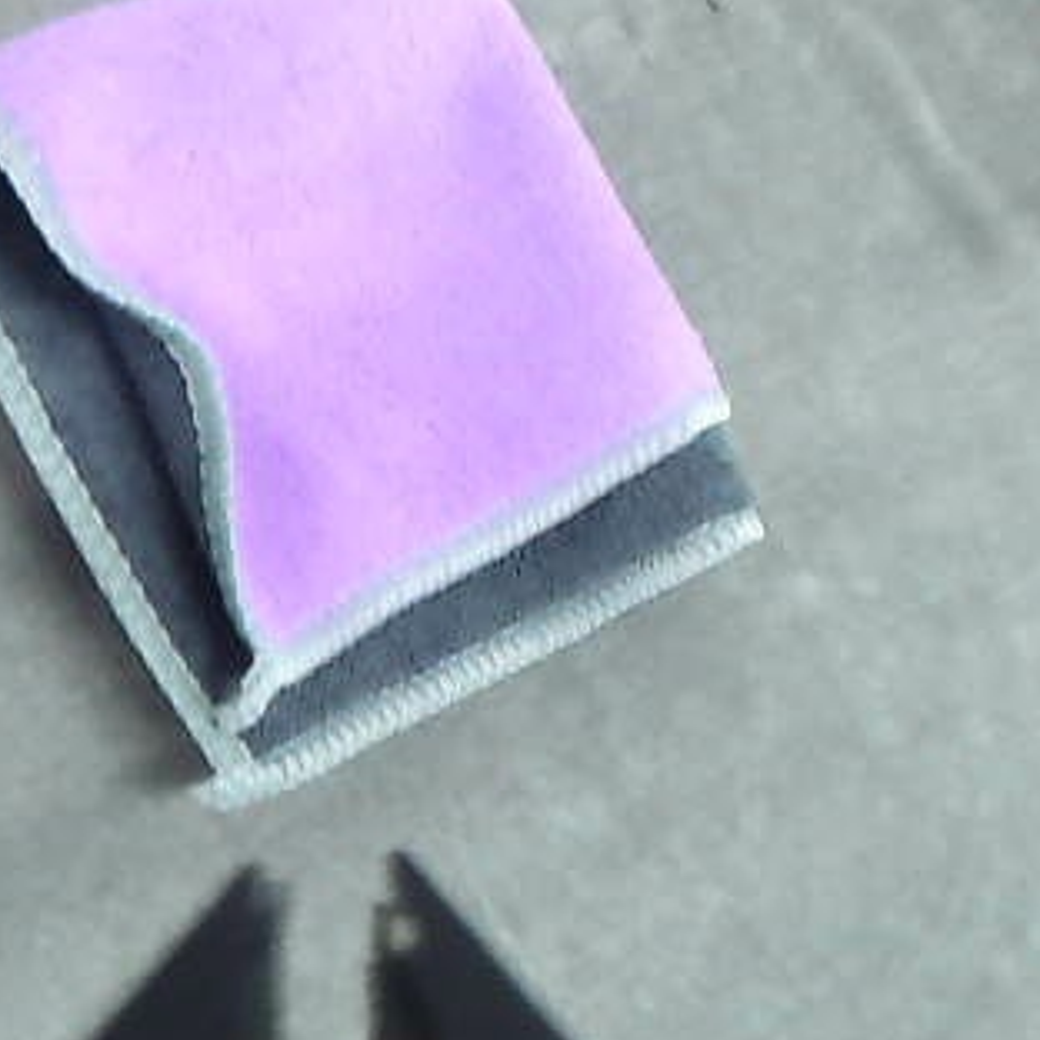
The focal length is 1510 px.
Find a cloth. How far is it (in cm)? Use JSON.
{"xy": [351, 368], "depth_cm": 26.4}
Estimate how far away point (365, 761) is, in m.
0.26
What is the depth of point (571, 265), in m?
0.28
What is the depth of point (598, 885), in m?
0.27
